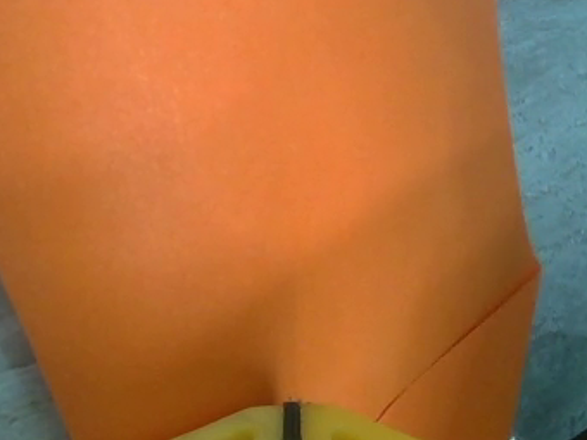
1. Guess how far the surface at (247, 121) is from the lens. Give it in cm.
9.7
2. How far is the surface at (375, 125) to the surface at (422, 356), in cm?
4.1
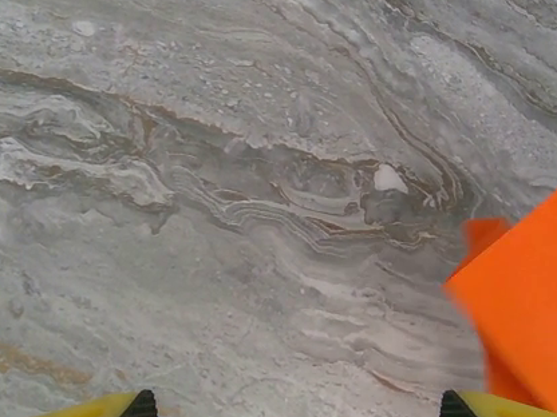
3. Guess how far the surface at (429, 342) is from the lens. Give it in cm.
26.0
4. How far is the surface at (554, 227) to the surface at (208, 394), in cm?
14.7
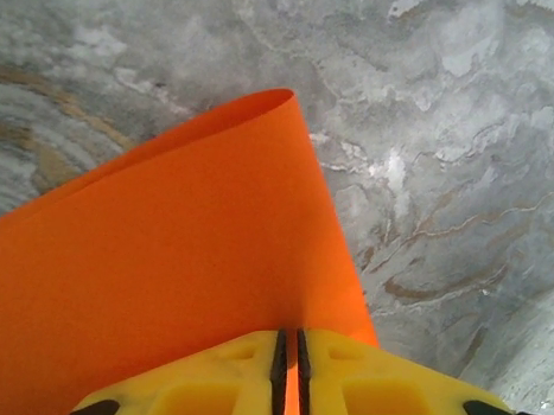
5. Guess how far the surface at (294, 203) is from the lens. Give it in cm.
8.2
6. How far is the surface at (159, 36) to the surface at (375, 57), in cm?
4.4
